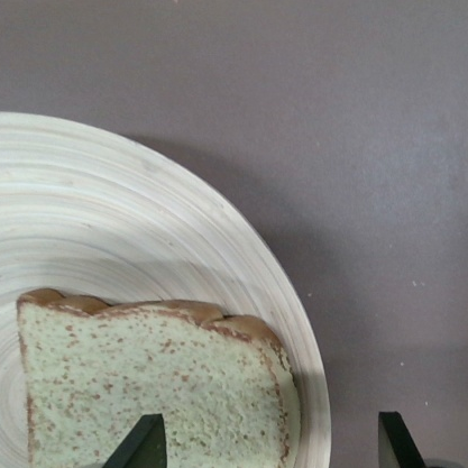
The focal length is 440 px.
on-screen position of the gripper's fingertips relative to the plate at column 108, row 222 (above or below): below
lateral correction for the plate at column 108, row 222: left
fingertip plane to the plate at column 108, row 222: 63 mm
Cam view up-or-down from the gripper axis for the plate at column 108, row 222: up
